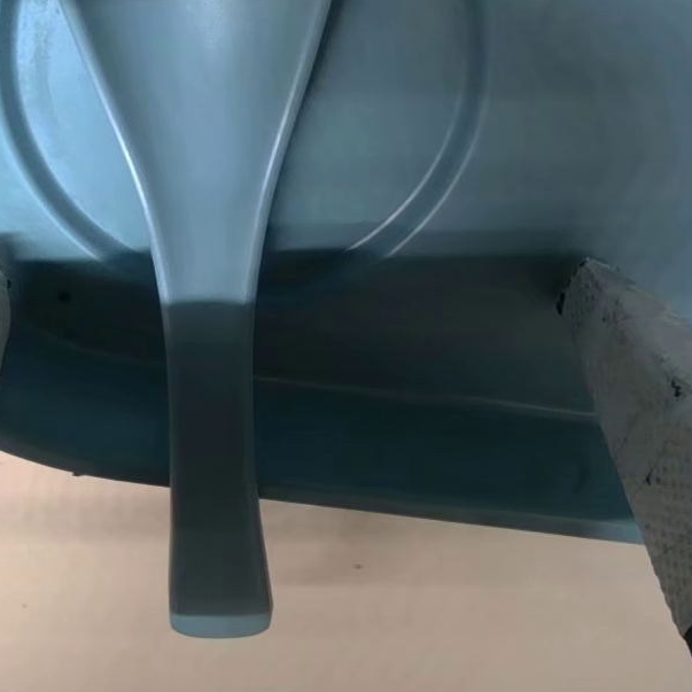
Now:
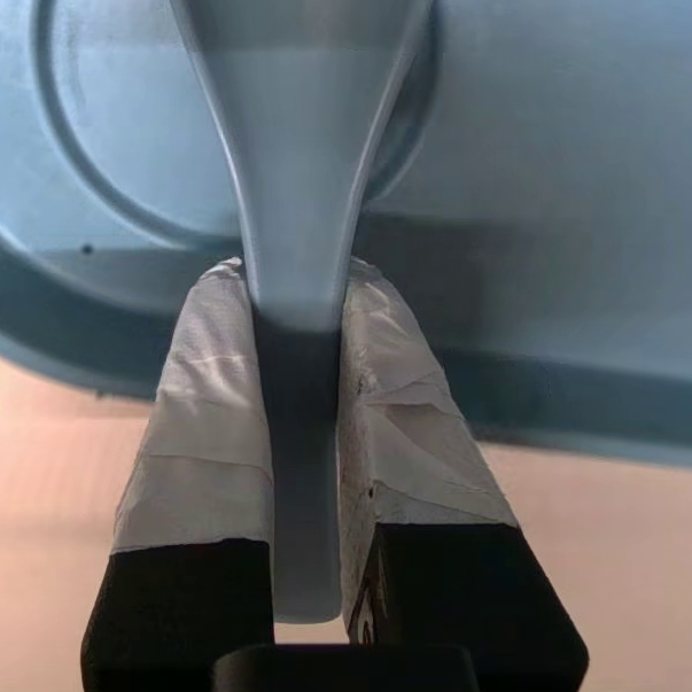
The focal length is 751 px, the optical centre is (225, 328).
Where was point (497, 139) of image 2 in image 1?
[545, 175]
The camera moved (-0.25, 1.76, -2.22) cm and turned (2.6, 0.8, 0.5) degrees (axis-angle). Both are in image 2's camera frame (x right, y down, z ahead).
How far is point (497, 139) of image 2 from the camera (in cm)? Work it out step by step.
Same point in image 1: (545, 175)
Lens distortion: small
Corrected for the turn = (545, 175) rotated by (-2.6, -0.8, -0.5) degrees = (529, 208)
Shift in y = 208 - 139 = 69 px
Pixels from centre = 208 - 328 = -120 px
Depth = (focal length * move down - pixels from centre * move ahead) / shift = (751 * 1.76 - (-120) * (-2.22)) / 69 = (1321.76 - 266.4) / 69 = 1055.36 / 69 = 15.3 cm
